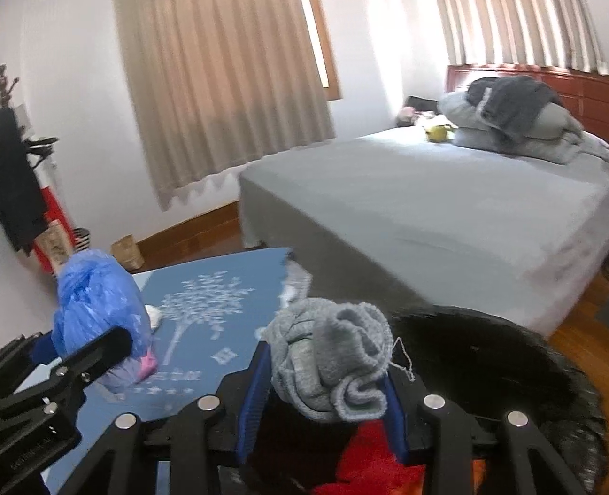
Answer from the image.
am i right that point [490, 444] is further from camera than point [194, 116]
Write 1 for yes and 0 for no.
0
what depth is point [481, 64] at
1.76 metres
Compute the depth of point [297, 159] in camera coordinates.
1.56 metres
does point [242, 32] sit further than 1 metre away from the lens
Write 1 for yes and 0 for no.
1
Camera-to-point [261, 60] range?
1.93 metres
How far off is point [162, 88] from whoever took this picture?
1.72 metres
If you measured straight from point [242, 32] to point [297, 159] with a ruler, what would you get?
1.33 metres
